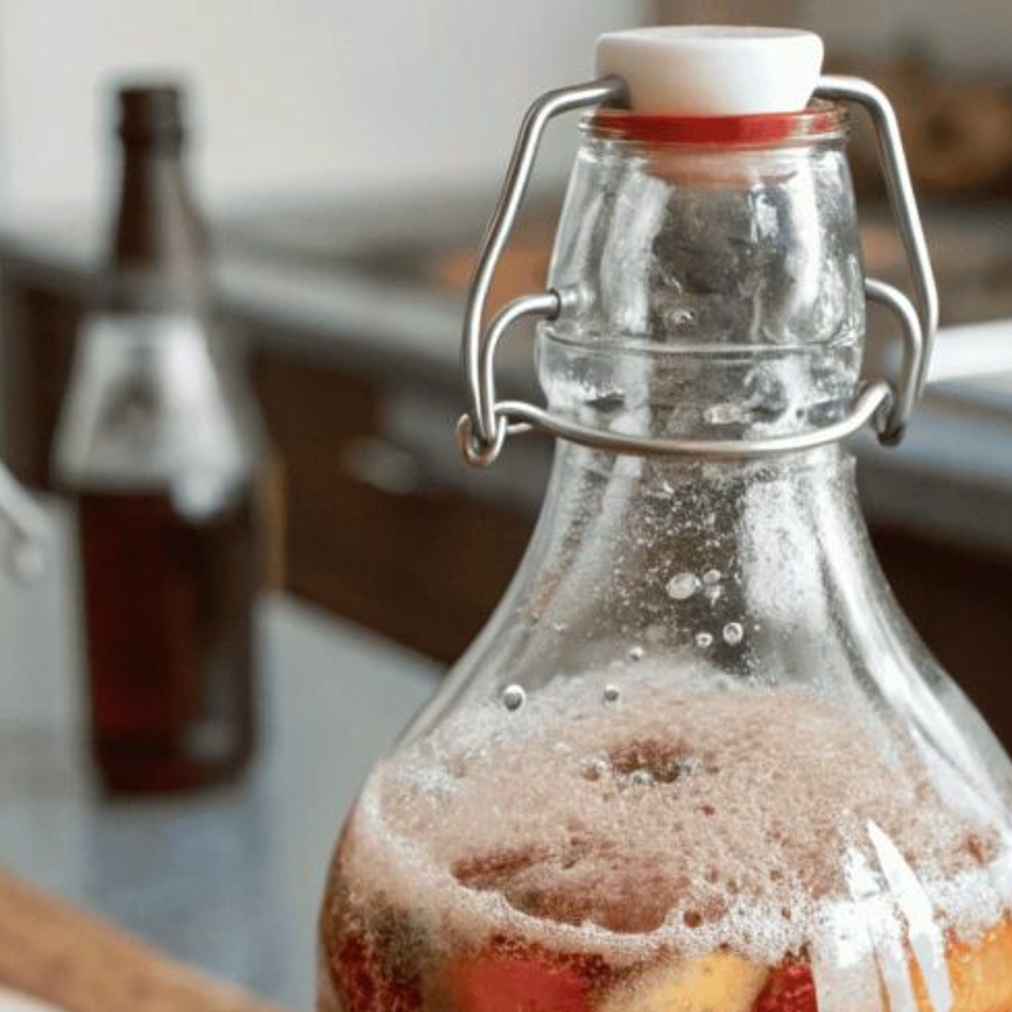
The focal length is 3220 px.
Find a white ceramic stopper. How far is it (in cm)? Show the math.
Location: (712, 69)
Edge pixels: (597, 67), (818, 71)
Span in the image = sqrt((818 - 597)^2 + (71 - 67)^2) = 221 px
Real span ≈ 3.0 cm
Distance = focal length * real span / span in the image = 3220 * 3.0 / 221 = 43.7 cm
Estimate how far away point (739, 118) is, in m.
0.442
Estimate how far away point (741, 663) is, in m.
0.479
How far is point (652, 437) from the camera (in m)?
0.456
